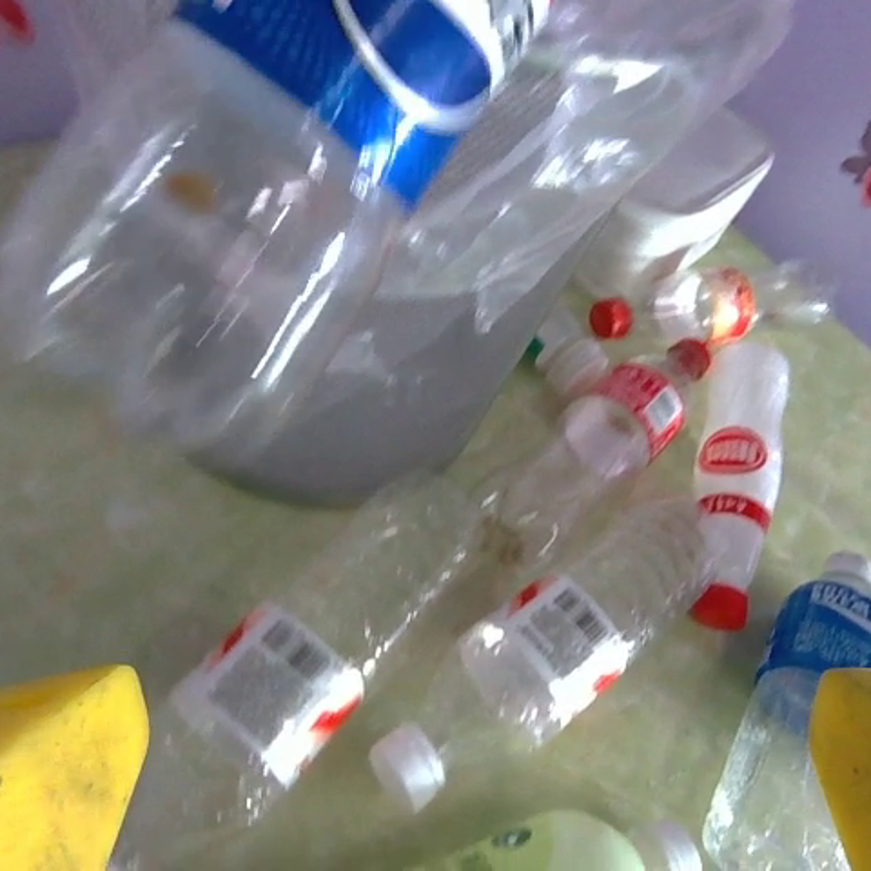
Farther from the gripper's fingertips: the round white cap at (405, 761) or the blue-labelled bottle at (768, 821)?
The blue-labelled bottle

left or right: which way must the red-and-white label at (735, 449) shift to be centred horizontally in the frame?
Left

As seen in the frame, should the round white cap at (405, 761) be carried up or down to reach the red-and-white label at (735, 449)?
Up

The round white cap at (405, 761) is fixed in place. Closer to the camera or farther from it: which way does the red-and-white label at (735, 449) have to go to reach it?
Closer

